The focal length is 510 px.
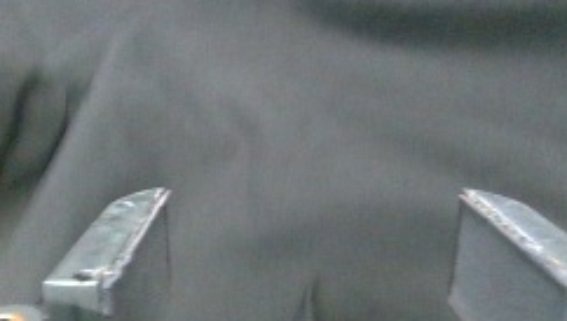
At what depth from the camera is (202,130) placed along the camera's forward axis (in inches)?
6.92

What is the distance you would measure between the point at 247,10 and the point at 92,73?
63 mm

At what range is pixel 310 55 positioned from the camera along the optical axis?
0.190m

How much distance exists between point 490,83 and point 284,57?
0.236 feet

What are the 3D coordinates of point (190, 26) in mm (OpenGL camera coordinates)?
(-37, 52, -202)

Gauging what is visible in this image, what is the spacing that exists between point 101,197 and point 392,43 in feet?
0.372

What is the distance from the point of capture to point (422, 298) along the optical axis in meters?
0.137

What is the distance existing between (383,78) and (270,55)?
4.2 centimetres

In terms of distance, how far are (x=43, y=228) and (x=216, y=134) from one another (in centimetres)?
6.3

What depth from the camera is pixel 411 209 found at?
15.2 centimetres

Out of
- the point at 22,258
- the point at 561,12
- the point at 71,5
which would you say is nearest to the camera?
the point at 22,258

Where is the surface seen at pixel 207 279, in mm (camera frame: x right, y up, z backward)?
(-22, -35, -147)

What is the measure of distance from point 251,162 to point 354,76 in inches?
1.94

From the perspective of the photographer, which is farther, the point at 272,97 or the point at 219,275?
the point at 272,97

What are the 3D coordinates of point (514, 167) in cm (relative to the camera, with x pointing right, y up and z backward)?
(7.0, -0.2, -15.7)

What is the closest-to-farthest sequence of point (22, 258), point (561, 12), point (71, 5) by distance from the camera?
point (22, 258), point (561, 12), point (71, 5)

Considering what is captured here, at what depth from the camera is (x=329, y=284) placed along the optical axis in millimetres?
142

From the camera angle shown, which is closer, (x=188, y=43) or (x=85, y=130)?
(x=85, y=130)

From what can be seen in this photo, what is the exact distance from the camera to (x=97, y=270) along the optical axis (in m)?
0.069

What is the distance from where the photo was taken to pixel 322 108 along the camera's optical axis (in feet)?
0.580

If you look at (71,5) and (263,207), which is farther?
(71,5)

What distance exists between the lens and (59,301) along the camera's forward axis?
66mm

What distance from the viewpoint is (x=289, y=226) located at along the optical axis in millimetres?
154
